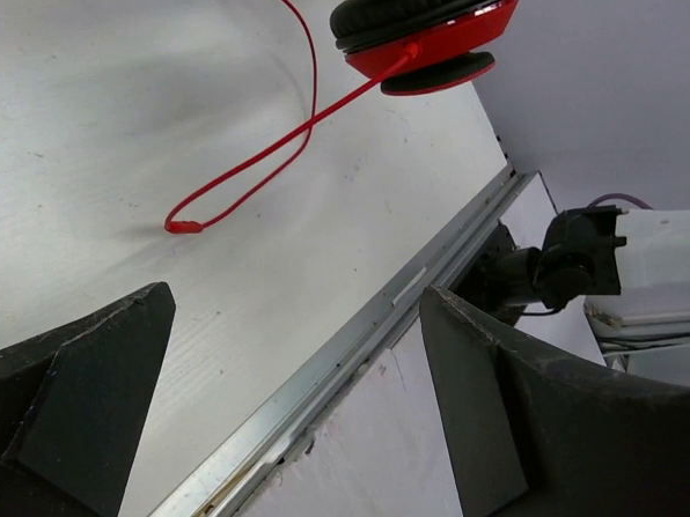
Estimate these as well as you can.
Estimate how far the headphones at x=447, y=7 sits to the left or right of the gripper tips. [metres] Maybe 0.060 m right.
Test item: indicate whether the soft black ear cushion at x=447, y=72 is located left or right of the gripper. Right, as far as I can tell.
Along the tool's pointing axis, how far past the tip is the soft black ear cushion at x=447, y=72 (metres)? Roughly 0.115 m.
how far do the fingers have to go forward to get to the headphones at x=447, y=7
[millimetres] 109 mm from the fingertips.
